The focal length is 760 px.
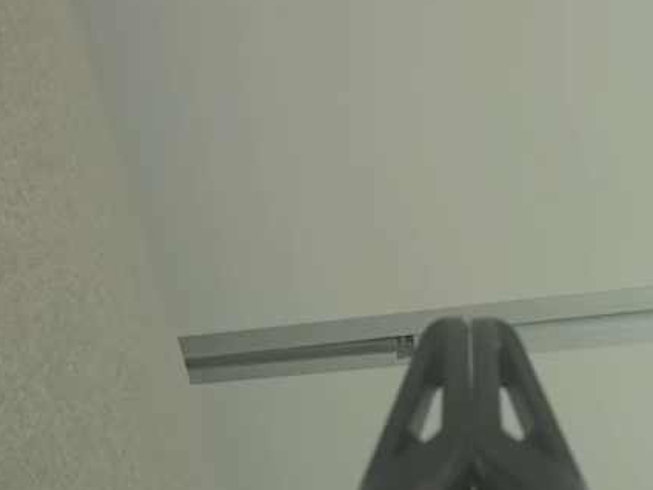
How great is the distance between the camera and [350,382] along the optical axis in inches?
33.28

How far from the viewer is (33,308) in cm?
31.4

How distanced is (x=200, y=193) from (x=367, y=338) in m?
0.226

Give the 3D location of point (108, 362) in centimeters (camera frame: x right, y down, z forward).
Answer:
(-9.7, 5.5, 37.2)

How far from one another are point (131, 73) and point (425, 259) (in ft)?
1.047

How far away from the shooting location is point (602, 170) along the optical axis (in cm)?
70.0

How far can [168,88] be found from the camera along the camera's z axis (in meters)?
0.720

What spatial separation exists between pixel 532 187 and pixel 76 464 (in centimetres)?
51.8

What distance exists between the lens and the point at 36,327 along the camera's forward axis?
313 mm

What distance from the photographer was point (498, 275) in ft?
2.501

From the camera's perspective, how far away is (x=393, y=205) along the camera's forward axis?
0.744 m

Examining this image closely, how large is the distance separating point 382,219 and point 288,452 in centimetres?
31.3

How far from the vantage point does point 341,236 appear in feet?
2.501

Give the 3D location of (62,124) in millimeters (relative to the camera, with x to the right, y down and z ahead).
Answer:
(-114, -54, 369)

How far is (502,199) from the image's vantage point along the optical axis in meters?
0.728

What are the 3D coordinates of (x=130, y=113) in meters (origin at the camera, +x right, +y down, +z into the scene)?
(-0.168, -0.118, 0.729)
